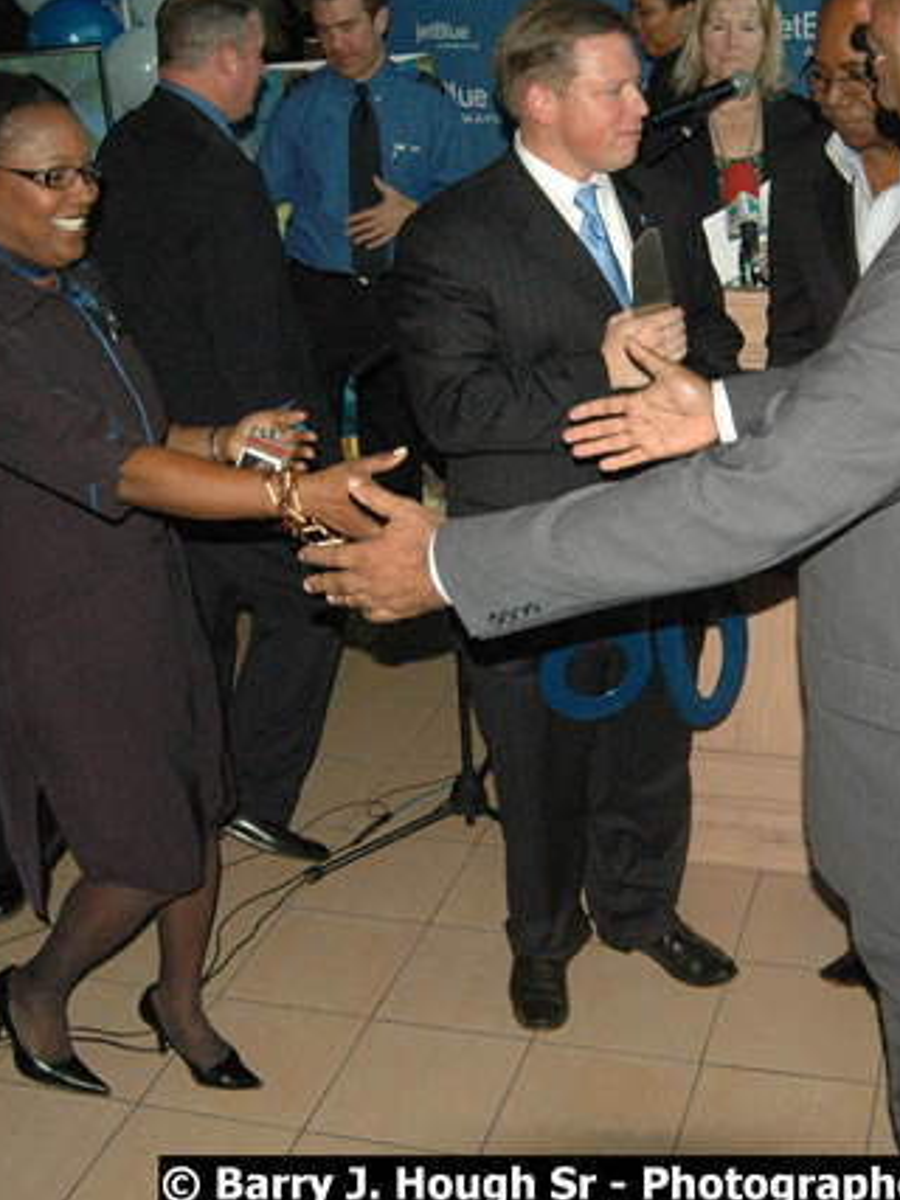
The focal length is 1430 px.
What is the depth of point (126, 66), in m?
5.723
